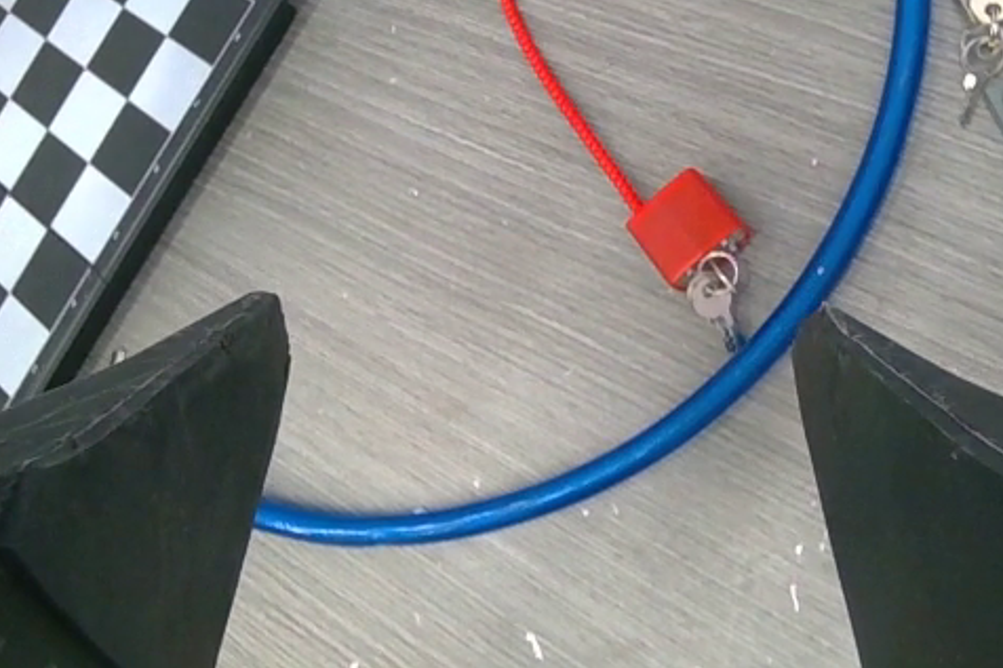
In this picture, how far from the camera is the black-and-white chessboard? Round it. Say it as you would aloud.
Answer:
Eighteen inches.
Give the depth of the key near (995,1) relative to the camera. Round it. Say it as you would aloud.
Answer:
Thirteen inches.
